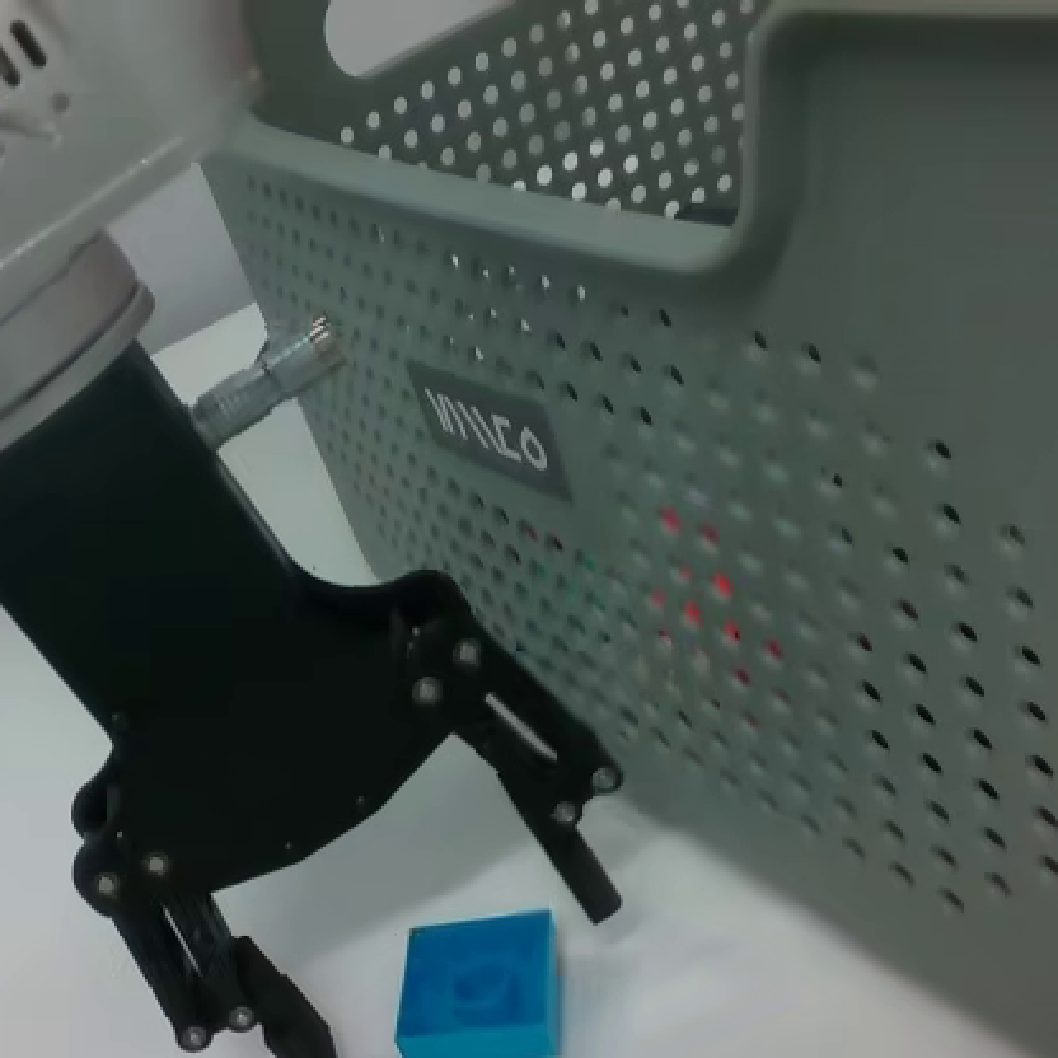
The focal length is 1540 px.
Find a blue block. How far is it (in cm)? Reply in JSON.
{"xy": [481, 988], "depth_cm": 31.7}
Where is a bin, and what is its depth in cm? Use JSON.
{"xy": [825, 433], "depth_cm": 21.8}
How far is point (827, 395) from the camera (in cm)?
21.3
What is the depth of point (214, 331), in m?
0.689
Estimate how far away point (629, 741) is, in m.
0.333
